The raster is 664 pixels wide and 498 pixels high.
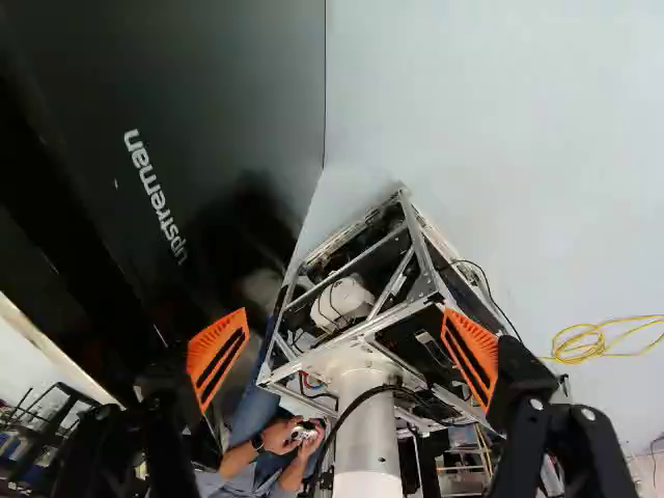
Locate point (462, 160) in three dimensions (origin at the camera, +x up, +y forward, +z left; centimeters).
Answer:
(31.7, 79.4, -38.6)

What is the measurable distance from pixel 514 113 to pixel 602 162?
0.360 m

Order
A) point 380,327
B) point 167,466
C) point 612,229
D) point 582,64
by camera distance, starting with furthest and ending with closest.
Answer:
1. point 612,229
2. point 582,64
3. point 380,327
4. point 167,466

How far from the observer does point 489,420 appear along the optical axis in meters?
0.124

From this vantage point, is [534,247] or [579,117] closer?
[579,117]

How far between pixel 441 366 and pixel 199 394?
563 mm

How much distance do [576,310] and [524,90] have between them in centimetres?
105.1

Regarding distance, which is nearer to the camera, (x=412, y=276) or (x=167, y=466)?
(x=167, y=466)

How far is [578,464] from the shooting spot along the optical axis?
90mm

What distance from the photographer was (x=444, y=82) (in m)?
0.674

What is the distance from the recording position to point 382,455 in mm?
424

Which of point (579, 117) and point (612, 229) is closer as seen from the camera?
point (579, 117)

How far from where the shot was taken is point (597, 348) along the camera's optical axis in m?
1.300

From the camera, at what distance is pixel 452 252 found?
921mm

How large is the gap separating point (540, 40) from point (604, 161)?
17.51 inches

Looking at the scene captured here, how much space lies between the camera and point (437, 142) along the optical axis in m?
0.767

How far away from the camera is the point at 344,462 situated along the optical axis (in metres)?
0.427

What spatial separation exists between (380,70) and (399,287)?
1.939 feet

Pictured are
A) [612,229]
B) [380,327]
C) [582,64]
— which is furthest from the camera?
[612,229]

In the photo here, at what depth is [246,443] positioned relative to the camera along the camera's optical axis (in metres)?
0.799

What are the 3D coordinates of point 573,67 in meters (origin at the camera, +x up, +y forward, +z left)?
(0.510, 0.633, -0.617)

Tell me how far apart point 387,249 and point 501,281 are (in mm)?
721

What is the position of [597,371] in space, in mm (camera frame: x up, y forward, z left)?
(-670, 1423, -1514)
